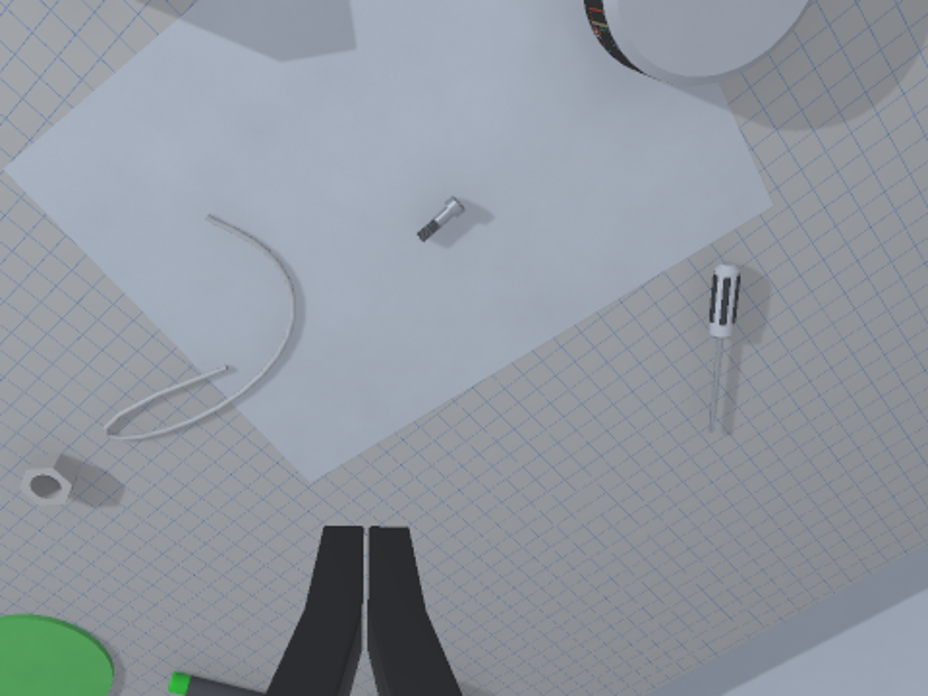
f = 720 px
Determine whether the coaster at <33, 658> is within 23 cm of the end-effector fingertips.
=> No.
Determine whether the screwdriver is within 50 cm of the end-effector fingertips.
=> Yes.
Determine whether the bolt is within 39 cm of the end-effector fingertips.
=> Yes.
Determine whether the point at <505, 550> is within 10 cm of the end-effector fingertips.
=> No.
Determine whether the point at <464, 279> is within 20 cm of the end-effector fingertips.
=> No.
